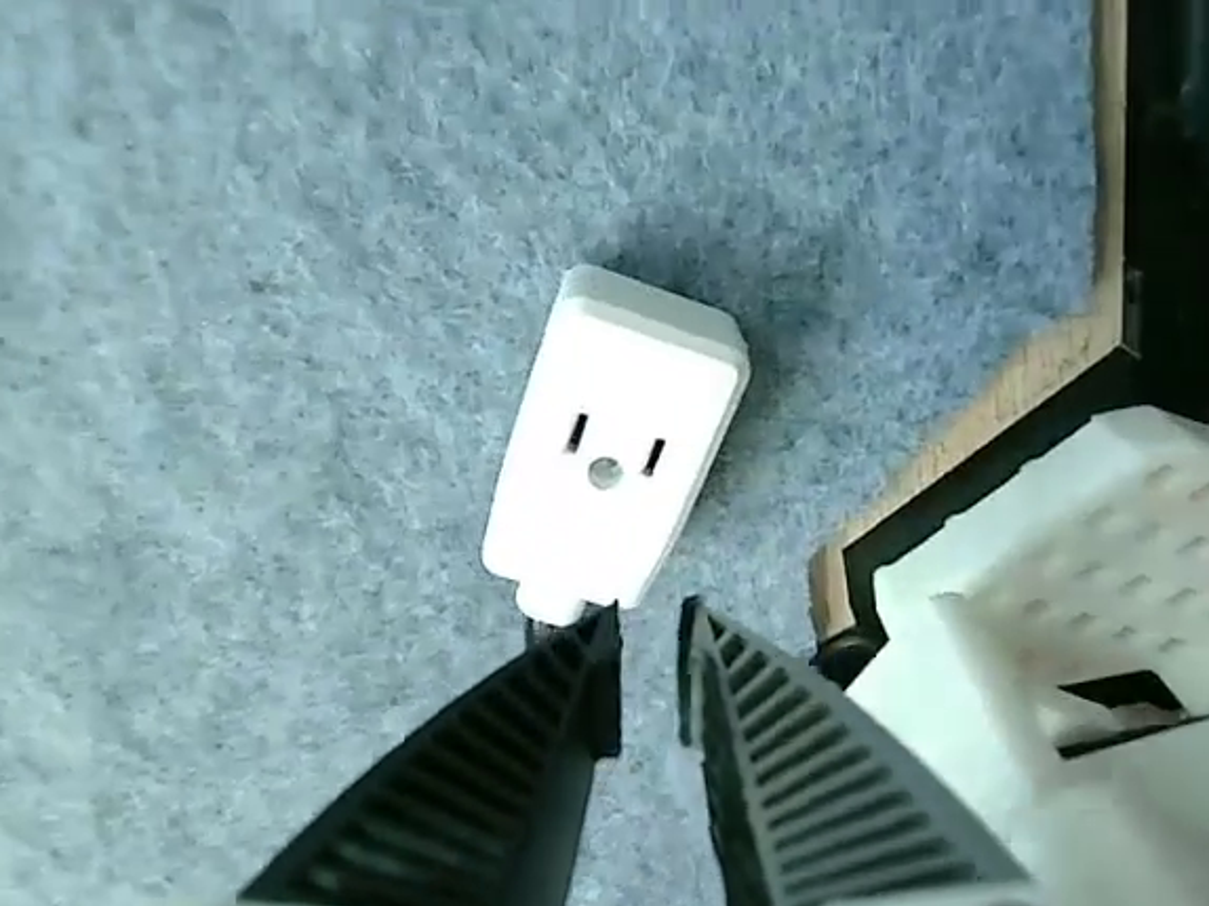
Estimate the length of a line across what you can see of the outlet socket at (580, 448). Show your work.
True size ~ 2.9 cm
Opposite edges: (515, 426), (700, 490)
Size in pixels = sqrt((700 - 515)**2 + (490 - 426)**2) = 196 px
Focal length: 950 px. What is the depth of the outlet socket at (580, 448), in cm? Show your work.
Distance from the camera = focal length * true size / size in pixels = 950 * 2.9 / 196 = 14.1 cm
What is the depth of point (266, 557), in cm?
16.9
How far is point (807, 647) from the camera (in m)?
0.182
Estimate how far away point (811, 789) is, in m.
0.093
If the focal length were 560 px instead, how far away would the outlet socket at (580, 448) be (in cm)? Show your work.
Distance from the camera = focal length * true size / size in pixels = 560 * 2.9 / 196 = 8.3 cm
